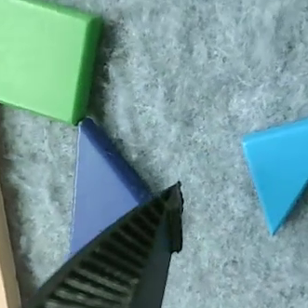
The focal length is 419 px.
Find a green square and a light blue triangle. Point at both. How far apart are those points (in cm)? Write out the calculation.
Green square: at (39, 53), depth ≈ 12.8 cm
Light blue triangle: at (290, 161), depth ≈ 12.8 cm
Difference in the image plane ≈ 8.3 cm
Depth difference = 12.8 - 12.8 = 0.0 cm
Distance = sqrt(difference in the image plane^2 + depth difference^2) = sqrt(8.3^2 + 0.0^2) = 8.3 cm
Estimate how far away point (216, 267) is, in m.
0.152
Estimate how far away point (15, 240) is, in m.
0.160
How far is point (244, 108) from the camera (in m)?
0.134
